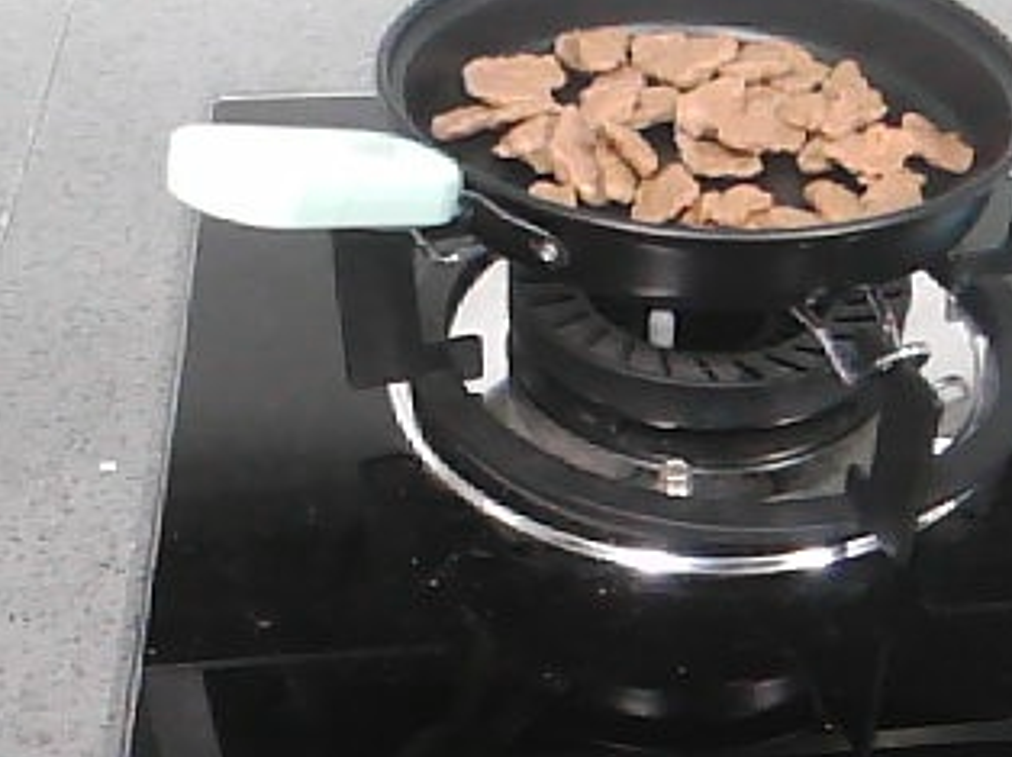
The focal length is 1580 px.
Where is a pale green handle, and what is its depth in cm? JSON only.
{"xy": [253, 175], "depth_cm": 29.1}
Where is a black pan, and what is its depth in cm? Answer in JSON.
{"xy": [942, 66], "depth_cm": 42.9}
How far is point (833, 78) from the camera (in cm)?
44.0
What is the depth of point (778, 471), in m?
0.404
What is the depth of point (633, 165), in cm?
39.8
